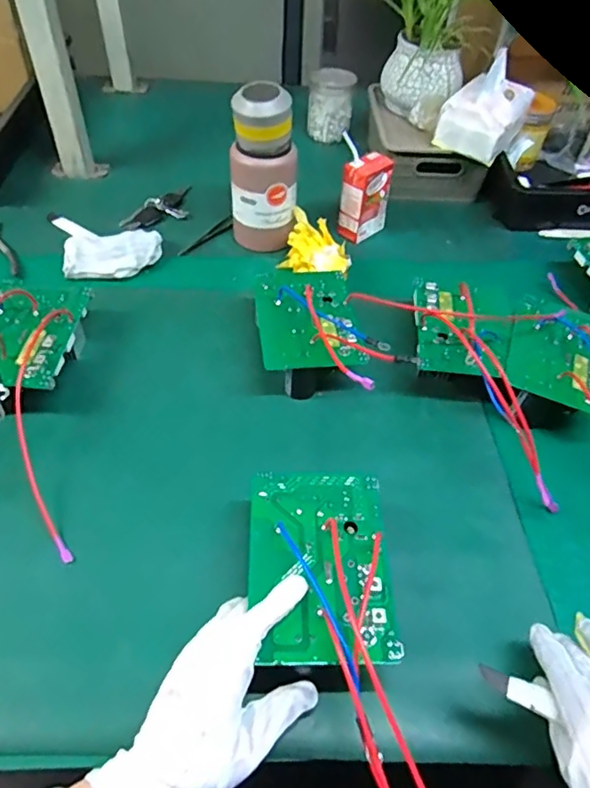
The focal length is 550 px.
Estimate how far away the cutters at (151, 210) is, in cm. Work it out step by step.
Edges: (120, 228), (190, 187)
Real size ≈ 12.5 cm
Size in the image = √((190 - 120)² + (228 - 187)²) = 81 px
Depth = focal length × real size / size in the image = 550 × 12.5 / 81 = 84.9 cm
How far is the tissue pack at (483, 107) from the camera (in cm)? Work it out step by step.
Edges: (505, 48), (434, 146)
Real size ≈ 17.9 cm
Size in the image = √((505 - 434)² + (146 - 48)²) = 121 px
Depth = focal length × real size / size in the image = 550 × 17.9 / 121 = 81.4 cm
